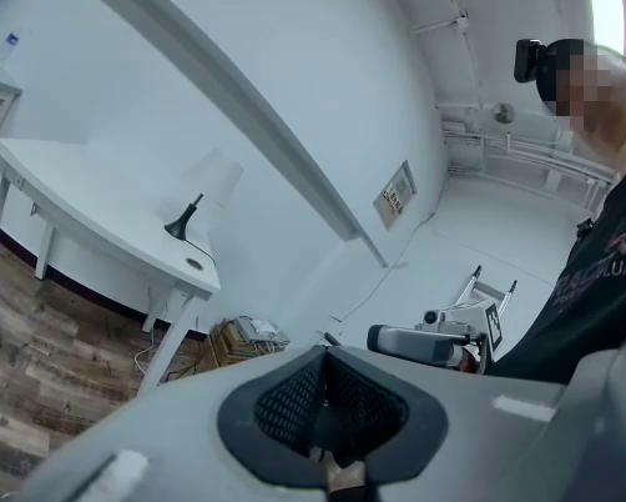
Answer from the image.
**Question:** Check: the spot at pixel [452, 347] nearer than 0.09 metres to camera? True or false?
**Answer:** False

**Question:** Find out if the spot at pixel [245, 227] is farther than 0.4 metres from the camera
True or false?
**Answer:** True

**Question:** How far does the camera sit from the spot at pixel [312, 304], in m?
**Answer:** 1.64

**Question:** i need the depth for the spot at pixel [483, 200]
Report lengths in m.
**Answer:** 1.69

